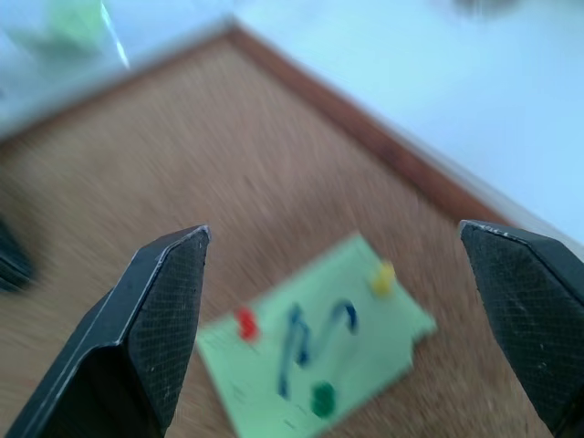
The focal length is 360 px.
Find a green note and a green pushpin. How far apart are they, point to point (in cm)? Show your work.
Green note: pixel (359, 362), depth ~ 12.3 cm
Green pushpin: pixel (323, 391), depth ~ 11.9 cm
Gap across the image ~ 1.5 cm
Depth gap = 12.3 - 11.9 = 0.4 cm
Total distance = sqrt(gap across the image**2 + depth gap**2) = sqrt(1.5**2 + 0.4**2) = 1.6 cm
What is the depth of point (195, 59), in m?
0.226
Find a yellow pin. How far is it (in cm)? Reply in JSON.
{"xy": [381, 285], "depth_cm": 13.7}
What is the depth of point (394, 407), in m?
0.115
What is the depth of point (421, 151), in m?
0.176
